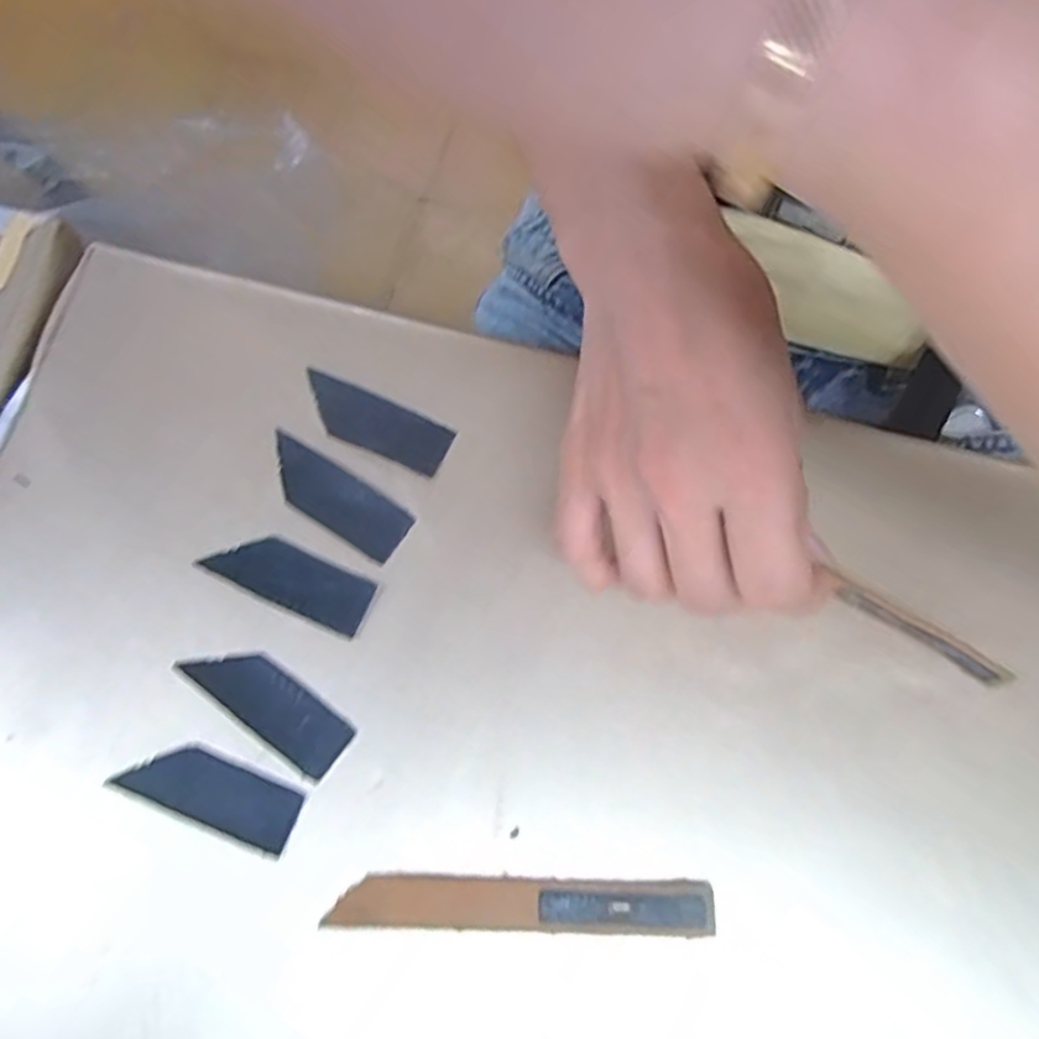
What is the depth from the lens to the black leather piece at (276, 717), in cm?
27.3
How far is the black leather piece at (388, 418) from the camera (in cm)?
29.9
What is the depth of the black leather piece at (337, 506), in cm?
29.0
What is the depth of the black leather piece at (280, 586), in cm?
28.2
